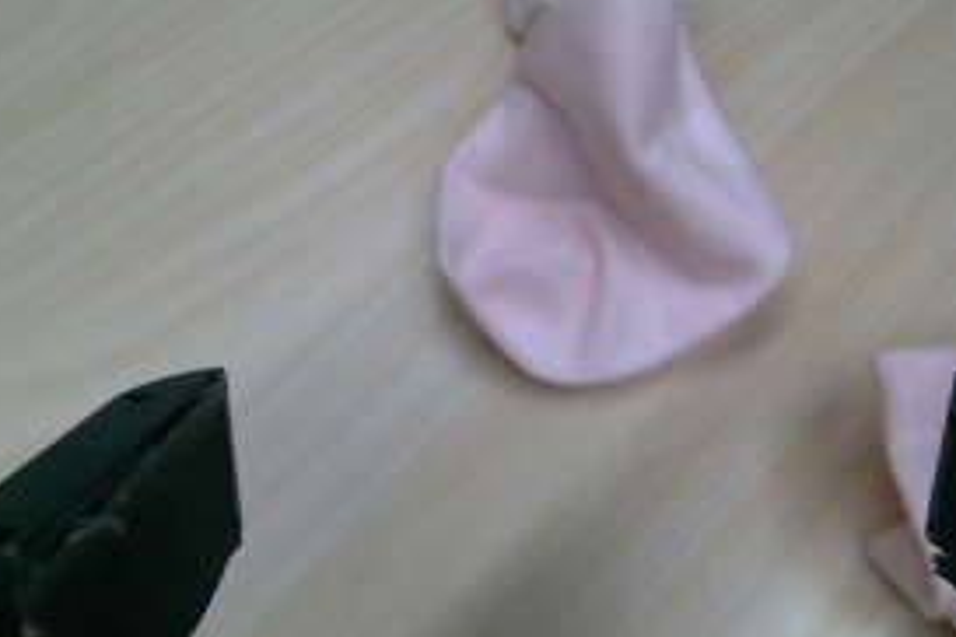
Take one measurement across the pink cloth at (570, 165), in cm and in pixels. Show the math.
Physical span ≈ 7.0 cm
Edges: (444, 213), (719, 109)
Span in pixels = √((719 − 444)² + (213 − 109)²) = 294 px
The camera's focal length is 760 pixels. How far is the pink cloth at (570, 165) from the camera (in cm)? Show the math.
Distance = focal length × physical span / span in pixels = 760 × 7.0 / 294 = 18.1 cm
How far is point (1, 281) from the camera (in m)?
0.17
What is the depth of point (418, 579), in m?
0.15
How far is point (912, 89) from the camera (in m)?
0.22
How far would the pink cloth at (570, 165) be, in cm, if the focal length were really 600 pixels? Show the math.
Distance = focal length × physical span / span in pixels = 600 × 7.0 / 294 = 14.3 cm
